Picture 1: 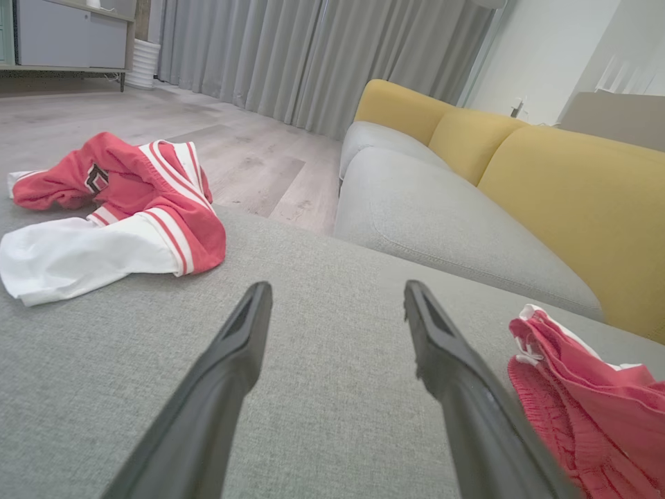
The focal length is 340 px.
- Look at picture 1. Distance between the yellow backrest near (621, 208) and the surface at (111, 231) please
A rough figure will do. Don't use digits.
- one hundred two centimetres
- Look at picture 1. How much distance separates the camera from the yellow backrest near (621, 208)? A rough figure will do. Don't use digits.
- seventy-nine centimetres
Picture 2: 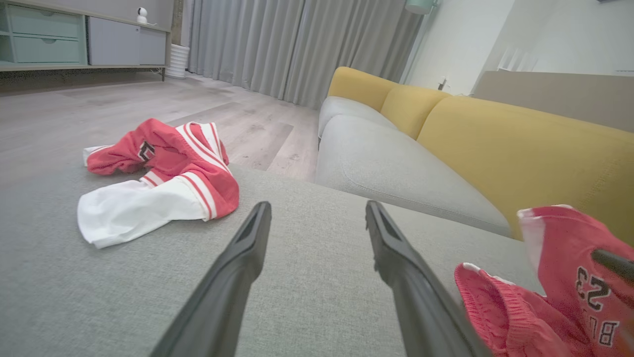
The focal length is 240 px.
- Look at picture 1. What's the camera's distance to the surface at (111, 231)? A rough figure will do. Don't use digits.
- twenty-four centimetres
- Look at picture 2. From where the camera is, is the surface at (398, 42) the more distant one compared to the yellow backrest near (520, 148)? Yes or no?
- yes
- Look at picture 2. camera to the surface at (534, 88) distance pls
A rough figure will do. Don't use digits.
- one hundred nineteen centimetres
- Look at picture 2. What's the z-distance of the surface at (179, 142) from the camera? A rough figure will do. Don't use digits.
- thirty centimetres
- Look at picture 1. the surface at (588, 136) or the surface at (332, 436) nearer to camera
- the surface at (332, 436)
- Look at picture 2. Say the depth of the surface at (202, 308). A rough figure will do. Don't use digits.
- six centimetres
